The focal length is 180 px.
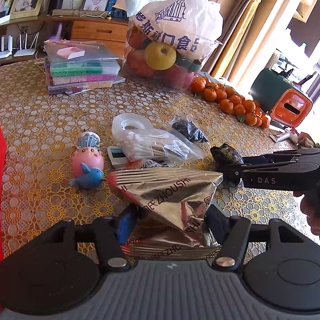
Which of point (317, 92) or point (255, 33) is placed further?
point (317, 92)

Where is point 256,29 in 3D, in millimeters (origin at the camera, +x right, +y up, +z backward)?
(743, 1053, -1047)

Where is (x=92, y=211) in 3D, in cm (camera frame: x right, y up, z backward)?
(-6.8, -5.0, -17.0)

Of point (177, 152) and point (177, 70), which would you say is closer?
point (177, 152)

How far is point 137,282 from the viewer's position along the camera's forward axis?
4.9 cm

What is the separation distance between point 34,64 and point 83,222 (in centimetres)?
41.6

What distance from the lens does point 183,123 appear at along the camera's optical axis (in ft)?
0.895

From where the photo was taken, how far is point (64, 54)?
0.892 ft

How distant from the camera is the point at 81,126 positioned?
244 millimetres

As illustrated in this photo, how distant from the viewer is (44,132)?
0.704ft

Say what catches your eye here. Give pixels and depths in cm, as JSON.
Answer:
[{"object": "crumpled silver foil bag", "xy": [171, 194], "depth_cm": 14.3}, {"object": "bench", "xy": [38, 128], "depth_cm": 21.5}]

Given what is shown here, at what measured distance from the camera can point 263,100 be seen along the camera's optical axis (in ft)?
1.600

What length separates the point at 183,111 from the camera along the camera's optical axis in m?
0.359

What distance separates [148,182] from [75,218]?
3.24 inches

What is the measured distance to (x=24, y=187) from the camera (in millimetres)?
157

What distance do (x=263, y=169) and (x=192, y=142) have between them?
0.127 m

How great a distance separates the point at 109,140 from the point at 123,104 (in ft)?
0.321

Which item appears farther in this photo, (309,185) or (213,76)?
(213,76)
